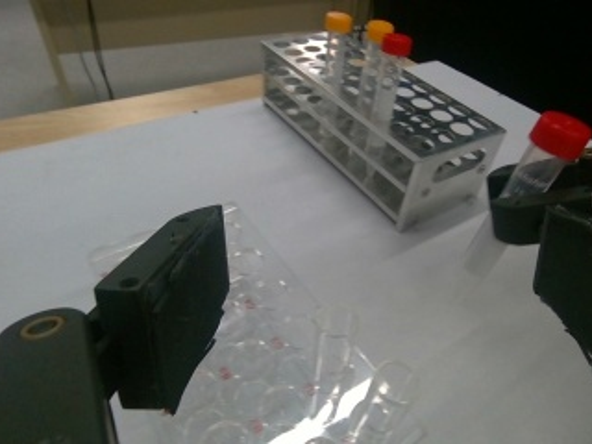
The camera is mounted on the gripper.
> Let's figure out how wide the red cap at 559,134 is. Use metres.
0.020 metres
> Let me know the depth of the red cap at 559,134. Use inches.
6.2 inches
